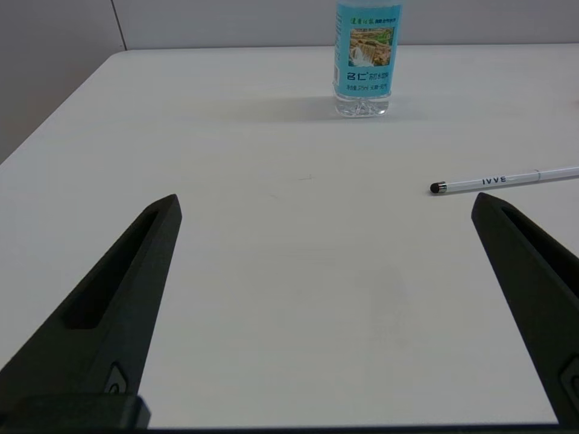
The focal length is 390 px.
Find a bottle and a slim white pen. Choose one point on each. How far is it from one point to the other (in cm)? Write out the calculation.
Bottle: at (367, 17), depth ~ 33.8 cm
Slim white pen: at (576, 170), depth ~ 32.0 cm
Difference across the image ~ 21.9 cm
Depth difference = 33.8 - 32.0 = 1.8 cm
Total distance = sqrt(difference across the image**2 + depth difference**2) = sqrt(21.9**2 + 1.8**2) = 22.0 cm
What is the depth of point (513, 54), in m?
0.55
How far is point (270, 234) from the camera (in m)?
0.27
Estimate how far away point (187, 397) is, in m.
0.18
